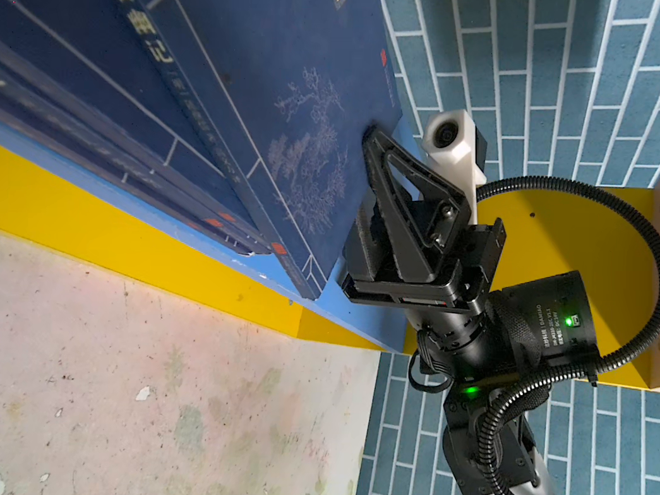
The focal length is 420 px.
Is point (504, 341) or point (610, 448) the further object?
point (610, 448)

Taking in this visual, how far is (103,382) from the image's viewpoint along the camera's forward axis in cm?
32.2

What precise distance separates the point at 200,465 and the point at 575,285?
1.151 ft

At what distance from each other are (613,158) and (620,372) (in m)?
0.370

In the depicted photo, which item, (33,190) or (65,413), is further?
(65,413)

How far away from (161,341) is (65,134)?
0.271 meters

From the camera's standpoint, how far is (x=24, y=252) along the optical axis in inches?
10.98

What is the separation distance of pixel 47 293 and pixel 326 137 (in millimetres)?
204

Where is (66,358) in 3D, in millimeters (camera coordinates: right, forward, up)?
(-157, 300, -66)

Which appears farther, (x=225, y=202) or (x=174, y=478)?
(x=174, y=478)

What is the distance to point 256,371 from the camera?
0.473m

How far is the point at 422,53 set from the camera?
21.29 inches

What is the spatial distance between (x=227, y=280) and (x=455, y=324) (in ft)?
0.764

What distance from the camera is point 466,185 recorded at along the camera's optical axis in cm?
26.2

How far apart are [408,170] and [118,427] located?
267 mm

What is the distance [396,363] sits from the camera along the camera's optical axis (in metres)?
0.874

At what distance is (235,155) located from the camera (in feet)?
0.464

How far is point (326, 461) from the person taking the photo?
0.638m

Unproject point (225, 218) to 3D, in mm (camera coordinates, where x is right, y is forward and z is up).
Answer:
(-35, 162, 9)

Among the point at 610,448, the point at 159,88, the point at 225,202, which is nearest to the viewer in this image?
the point at 159,88

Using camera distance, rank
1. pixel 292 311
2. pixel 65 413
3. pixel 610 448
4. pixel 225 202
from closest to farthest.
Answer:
pixel 225 202
pixel 65 413
pixel 292 311
pixel 610 448

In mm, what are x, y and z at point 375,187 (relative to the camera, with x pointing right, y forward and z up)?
(25, 215, 27)

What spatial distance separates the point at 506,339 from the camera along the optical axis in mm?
264
